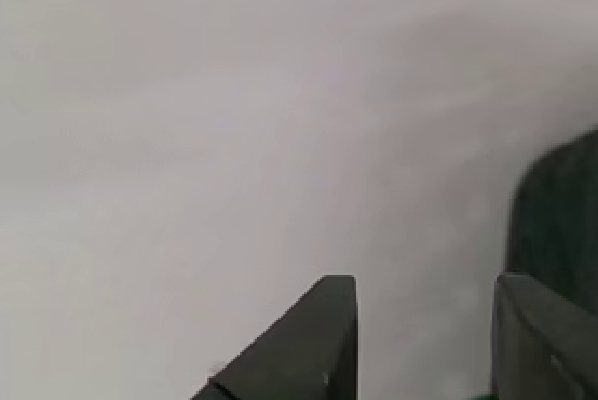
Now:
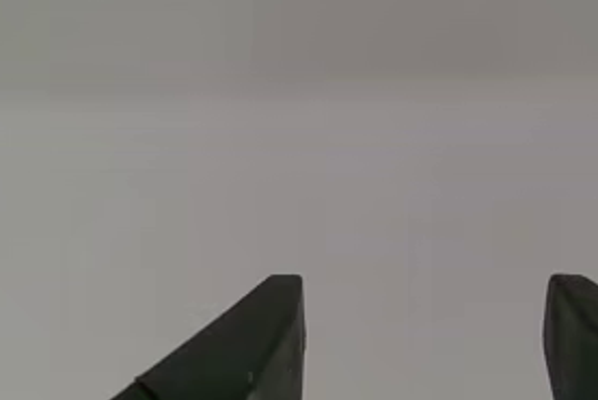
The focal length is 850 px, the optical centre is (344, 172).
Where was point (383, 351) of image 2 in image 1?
out of view
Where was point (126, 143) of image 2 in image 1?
out of view
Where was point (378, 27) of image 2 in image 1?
out of view
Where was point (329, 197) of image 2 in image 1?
out of view
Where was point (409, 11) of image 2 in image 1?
out of view
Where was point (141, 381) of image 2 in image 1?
on the gripper
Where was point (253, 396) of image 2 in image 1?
on the gripper
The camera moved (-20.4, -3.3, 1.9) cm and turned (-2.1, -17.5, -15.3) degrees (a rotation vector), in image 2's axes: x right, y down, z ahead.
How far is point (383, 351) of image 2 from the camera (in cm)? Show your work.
Match in image 1: out of view, so can't triangulate
Depth by eye ≈ 21.4 cm
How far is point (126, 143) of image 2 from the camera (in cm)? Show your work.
Match in image 1: out of view, so can't triangulate
Depth by eye ≈ 22.4 cm
